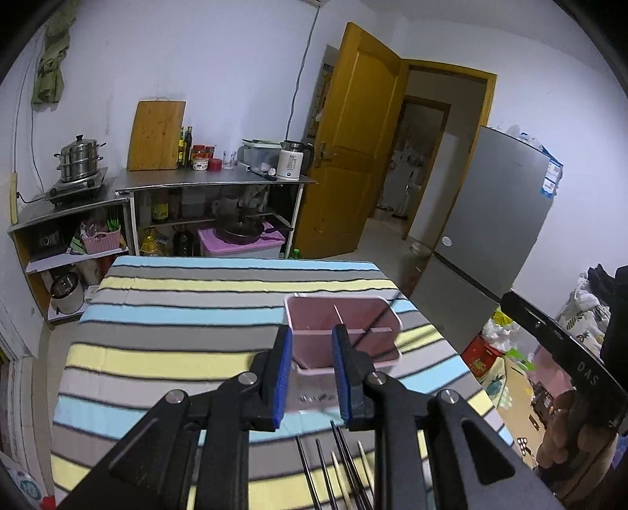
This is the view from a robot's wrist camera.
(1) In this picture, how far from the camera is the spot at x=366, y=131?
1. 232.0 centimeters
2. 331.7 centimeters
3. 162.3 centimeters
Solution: 3
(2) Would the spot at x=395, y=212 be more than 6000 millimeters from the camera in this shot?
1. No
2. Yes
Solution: 1
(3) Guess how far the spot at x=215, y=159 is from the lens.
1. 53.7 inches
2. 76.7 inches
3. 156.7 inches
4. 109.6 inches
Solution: 1
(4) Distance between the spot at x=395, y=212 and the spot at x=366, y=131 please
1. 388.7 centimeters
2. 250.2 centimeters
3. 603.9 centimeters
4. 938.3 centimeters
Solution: 2
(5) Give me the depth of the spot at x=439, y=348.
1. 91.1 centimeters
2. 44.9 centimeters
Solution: 2
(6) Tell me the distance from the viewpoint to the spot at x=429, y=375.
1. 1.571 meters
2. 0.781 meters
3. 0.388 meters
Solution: 3
